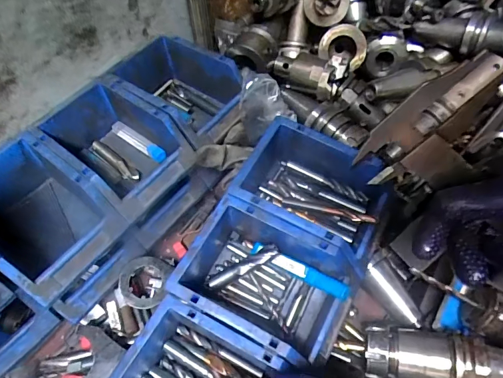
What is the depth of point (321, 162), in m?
0.374
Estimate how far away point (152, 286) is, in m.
0.432
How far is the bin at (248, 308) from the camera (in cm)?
37.3
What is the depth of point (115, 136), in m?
0.410
